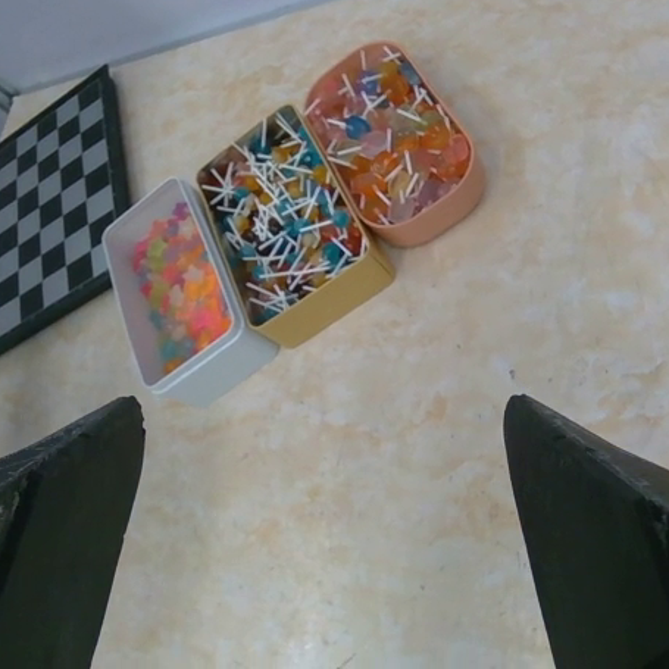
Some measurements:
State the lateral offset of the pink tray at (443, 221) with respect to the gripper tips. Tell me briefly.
Just about 8.3 cm right.
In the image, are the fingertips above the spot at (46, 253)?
No.
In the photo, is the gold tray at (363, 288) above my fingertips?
Yes.
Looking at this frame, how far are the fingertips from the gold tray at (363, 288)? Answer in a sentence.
The fingertips are 35.3 cm from the gold tray at (363, 288).
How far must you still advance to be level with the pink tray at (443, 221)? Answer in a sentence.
I'd say 28.8 cm.
